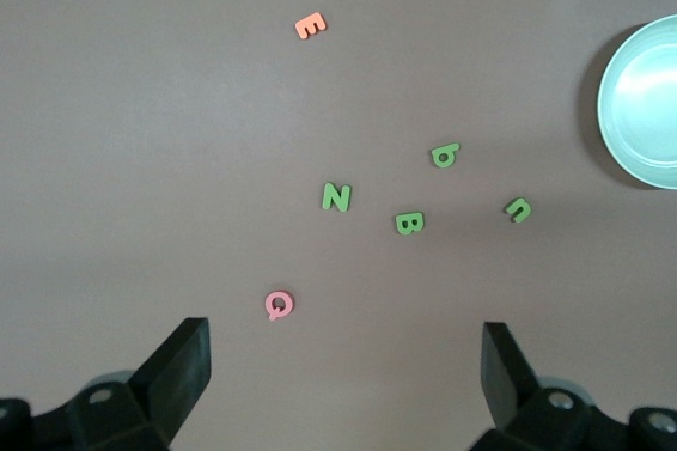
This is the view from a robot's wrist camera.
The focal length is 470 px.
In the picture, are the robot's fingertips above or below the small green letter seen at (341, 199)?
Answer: Below
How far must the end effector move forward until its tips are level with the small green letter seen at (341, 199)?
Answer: 39.0 centimeters
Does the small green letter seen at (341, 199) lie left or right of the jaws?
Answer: Left
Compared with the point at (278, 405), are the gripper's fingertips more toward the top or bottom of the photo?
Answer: Top
